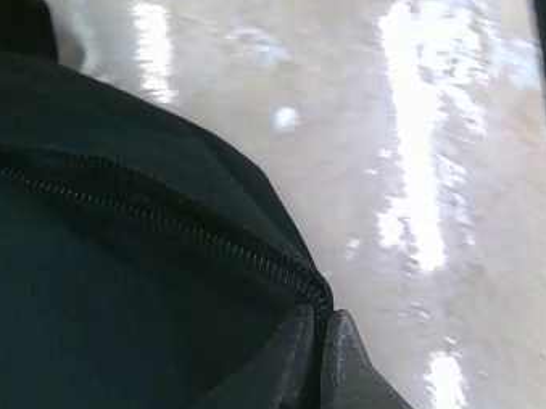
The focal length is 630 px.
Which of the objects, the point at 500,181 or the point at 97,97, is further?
the point at 500,181

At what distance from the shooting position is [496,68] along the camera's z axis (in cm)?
25.0

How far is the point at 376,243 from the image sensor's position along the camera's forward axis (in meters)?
0.25

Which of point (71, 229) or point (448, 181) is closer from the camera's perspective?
point (71, 229)

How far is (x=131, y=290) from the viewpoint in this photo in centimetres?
22.0

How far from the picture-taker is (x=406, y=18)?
25.3cm

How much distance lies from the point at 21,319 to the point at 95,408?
0.126 ft

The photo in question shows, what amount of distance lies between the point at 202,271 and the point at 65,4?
122 millimetres

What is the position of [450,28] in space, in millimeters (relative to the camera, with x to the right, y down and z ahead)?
(73, -72, 252)

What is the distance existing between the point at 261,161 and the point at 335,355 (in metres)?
0.15

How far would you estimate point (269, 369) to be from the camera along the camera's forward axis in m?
0.10

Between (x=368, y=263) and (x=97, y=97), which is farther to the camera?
(x=368, y=263)

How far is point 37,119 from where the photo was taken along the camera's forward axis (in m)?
0.20

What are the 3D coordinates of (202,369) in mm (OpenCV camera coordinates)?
(-24, 57, 219)

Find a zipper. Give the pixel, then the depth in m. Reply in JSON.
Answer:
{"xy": [137, 211], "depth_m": 0.213}

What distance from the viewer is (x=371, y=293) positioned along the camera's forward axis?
0.24 m

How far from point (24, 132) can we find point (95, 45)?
67 millimetres

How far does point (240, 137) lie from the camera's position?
251 mm
